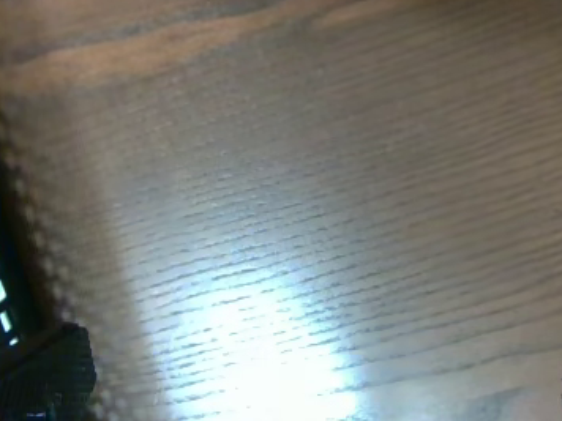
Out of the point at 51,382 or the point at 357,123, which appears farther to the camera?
the point at 357,123

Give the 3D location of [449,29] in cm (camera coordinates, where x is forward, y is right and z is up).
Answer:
(19.7, 6.8, 7.3)

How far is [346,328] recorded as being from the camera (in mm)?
233

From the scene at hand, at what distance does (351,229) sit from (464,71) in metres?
0.081

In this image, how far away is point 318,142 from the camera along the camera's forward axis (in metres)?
0.214

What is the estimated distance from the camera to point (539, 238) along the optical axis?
0.215 meters

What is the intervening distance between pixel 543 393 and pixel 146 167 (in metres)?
0.207

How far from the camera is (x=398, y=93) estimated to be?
8.09 inches

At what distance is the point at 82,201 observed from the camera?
0.230 m

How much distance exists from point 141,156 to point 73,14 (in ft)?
0.207

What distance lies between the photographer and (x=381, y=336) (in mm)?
232

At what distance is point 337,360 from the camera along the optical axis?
0.778ft

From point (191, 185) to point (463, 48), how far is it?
127 millimetres

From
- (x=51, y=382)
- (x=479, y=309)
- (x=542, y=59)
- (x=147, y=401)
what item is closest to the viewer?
(x=51, y=382)

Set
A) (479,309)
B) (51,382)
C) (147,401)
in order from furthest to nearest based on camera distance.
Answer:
(147,401) → (479,309) → (51,382)

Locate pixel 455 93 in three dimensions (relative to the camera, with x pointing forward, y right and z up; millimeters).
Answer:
(203, 72, 48)

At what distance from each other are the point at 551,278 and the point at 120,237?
19.1cm

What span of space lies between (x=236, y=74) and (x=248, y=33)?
0.017 m

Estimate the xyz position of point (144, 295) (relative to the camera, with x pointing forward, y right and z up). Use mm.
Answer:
(238, -60, -38)

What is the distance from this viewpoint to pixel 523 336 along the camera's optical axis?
0.741 feet

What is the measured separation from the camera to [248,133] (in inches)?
8.49

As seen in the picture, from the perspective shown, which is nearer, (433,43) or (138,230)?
(433,43)

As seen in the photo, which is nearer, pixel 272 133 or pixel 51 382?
pixel 51 382
